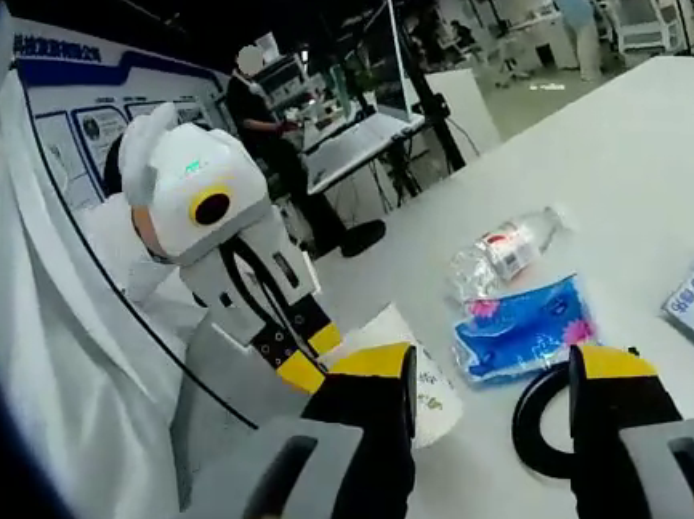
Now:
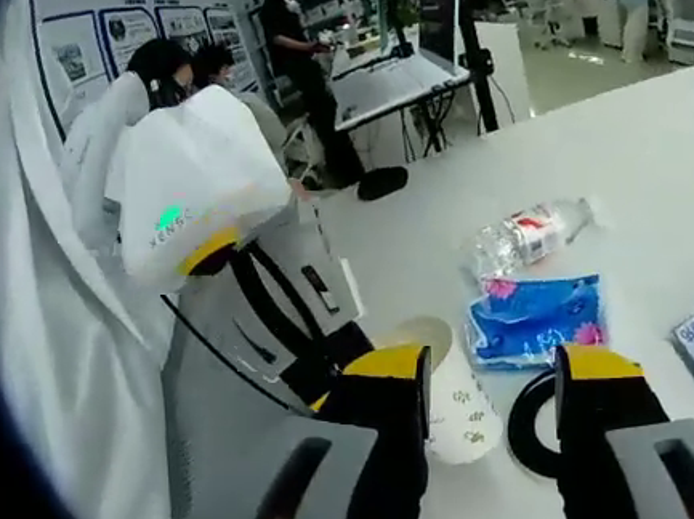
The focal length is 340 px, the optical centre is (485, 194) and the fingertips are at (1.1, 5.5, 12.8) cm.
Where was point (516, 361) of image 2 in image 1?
[510, 371]
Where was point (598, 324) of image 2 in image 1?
[584, 318]
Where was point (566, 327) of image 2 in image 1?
[554, 329]
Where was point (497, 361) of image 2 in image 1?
[492, 375]
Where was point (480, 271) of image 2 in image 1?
[462, 296]
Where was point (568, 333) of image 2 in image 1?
[556, 335]
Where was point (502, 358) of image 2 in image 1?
[496, 371]
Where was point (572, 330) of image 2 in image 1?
[561, 331]
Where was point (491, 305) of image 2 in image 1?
[477, 324]
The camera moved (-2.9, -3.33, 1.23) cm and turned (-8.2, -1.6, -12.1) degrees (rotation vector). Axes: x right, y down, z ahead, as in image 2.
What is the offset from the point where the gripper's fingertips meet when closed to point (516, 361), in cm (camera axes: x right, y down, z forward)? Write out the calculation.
In image 1: (510, 371)
Lens distortion: significant, but it mostly cancels in the depth
Without the rotation = (510, 371) rotated by (8.2, 1.6, 12.1) degrees = (487, 316)
Shift in y = 316 − 361 = -45 px
Pixels from centre = 316 − 194 = 122 px
Depth = (focal length × move down − pixels from centre × move ahead) / shift = (340 × (-3.33) − 122 × 1.23) / (-45) = (-1132.2 − 150.06) / (-45) = -1282.26 / (-45) = 28.5 cm
Right of the camera ≈ 2.9 cm
Down from the camera ≈ 15.4 cm
From the fingertips = (right, down, depth) − fingertips = (2.9, 15.4, 28.5) − (1.1, 5.5, 12.8) = (1.8, 9.9, 15.7) cm
Is that point where the fingertips would close? no
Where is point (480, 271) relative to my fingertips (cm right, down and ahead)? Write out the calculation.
In image 1: (462, 296)
Lens distortion: small
Without the rotation = (462, 296) rotated by (8.2, 1.6, 12.1) degrees = (457, 239)
Shift in y = 239 − 271 = -32 px
Pixels from centre = 239 − 194 = 45 px
Depth = (focal length × move down − pixels from centre × move ahead) / shift = (340 × (-3.33) − 45 × 1.23) / (-32) = (-1132.2 − 55.35) / (-32) = -1187.55 / (-32) = 37.1 cm
Right of the camera ≈ -0.6 cm
Down from the camera ≈ 8.6 cm
From the fingertips = (right, down, depth) − fingertips = (-0.6, 8.6, 37.1) − (1.1, 5.5, 12.8) = (-1.7, 3.1, 24.3) cm
Is that point where the fingertips would close? no
